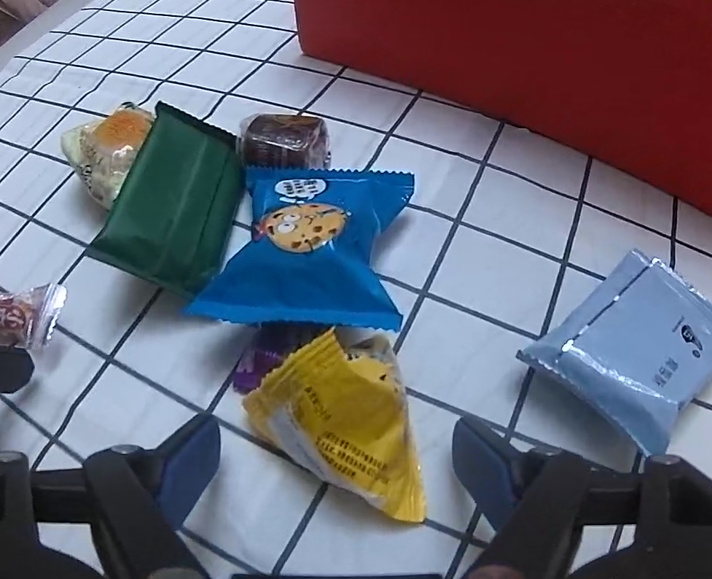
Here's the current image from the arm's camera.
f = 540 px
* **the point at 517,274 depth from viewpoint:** 206 mm
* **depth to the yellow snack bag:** 140 mm
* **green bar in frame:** yep
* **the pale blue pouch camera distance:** 164 mm
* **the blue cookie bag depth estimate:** 163 mm
